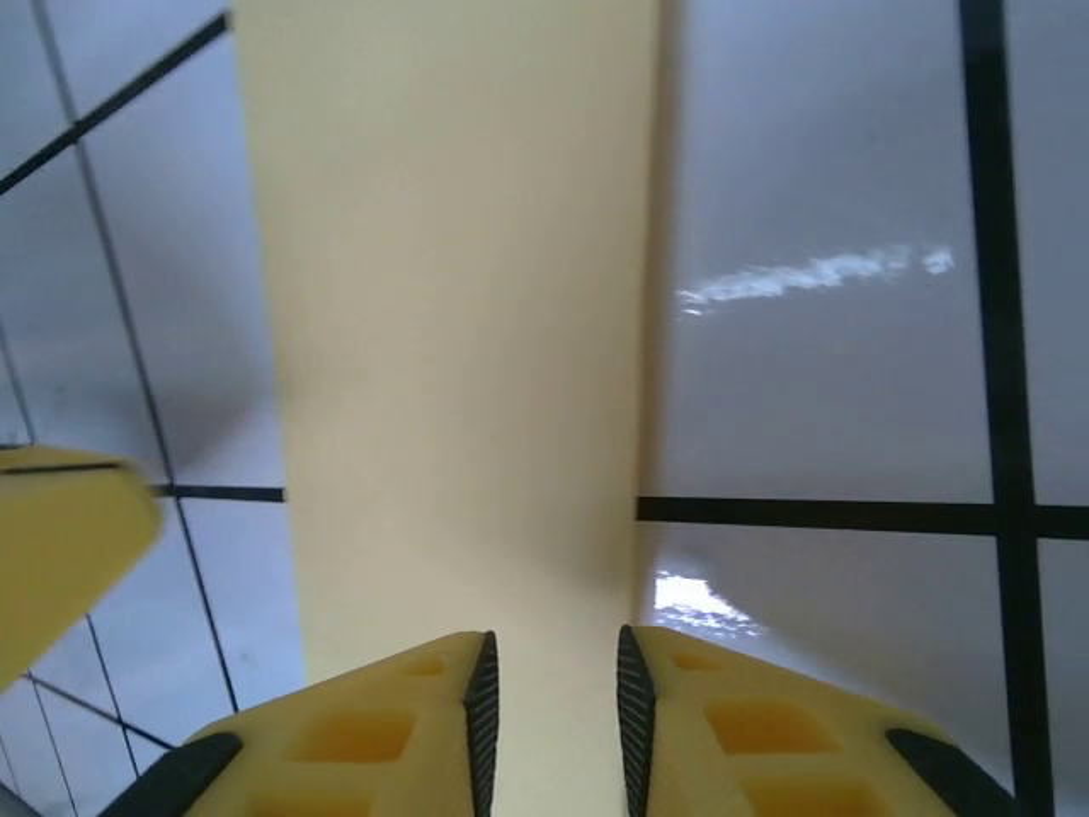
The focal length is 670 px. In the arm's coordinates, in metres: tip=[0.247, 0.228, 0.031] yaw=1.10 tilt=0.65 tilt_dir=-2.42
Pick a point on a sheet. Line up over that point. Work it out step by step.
Sheet: at (461, 341)
Where the gripper would land: (633, 599)
Gap right in the picture: about -0.033 m
Gap up in the picture: about 0.040 m
Picture right, in the arm's axes = (cos(yaw), sin(yaw)) = (cos(1.10), sin(1.10)) = (0.454, 0.891)
Picture up, in the arm's axes = (-sin(yaw), cos(yaw)) = (-0.891, 0.454)
Move = gap right * picture right + gap up * picture up = -0.033 * (0.454, 0.891) + 0.040 * (-0.891, 0.454) = (-0.051, -0.011) m
New position = tip + move = (0.247, 0.228) + (-0.051, -0.011) = (0.196, 0.217) m
Length of the move = sqrt((-0.051)^2 + (-0.011)^2) = 0.052 m
Lined up to begin with (within 0.02 m)? 0.052 >= 0.02, so no
